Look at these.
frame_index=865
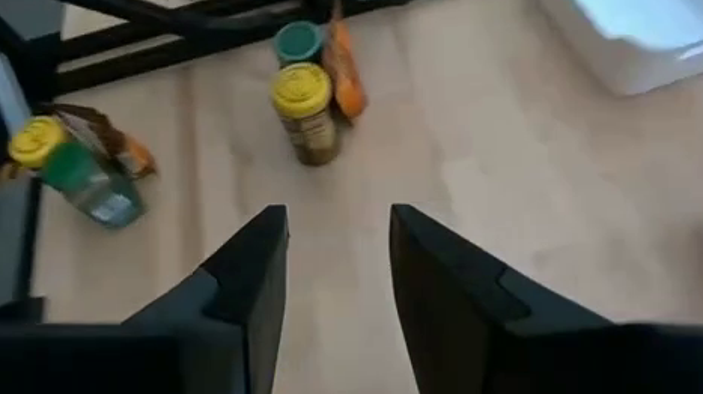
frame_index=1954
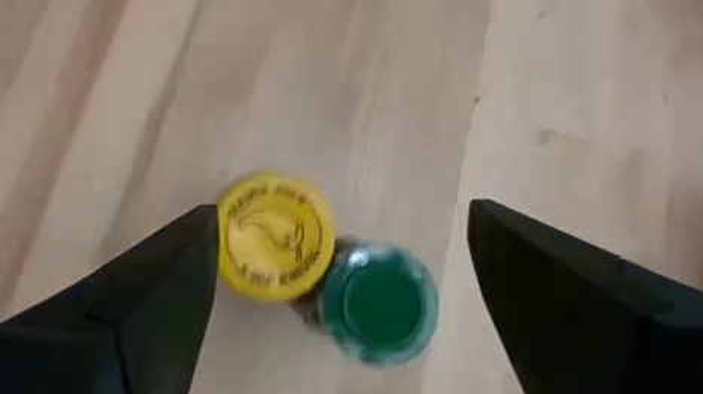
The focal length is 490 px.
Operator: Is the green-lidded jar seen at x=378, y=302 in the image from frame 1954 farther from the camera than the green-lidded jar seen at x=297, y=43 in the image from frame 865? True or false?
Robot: false
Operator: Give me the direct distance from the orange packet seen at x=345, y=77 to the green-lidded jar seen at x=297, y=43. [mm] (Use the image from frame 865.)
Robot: 56
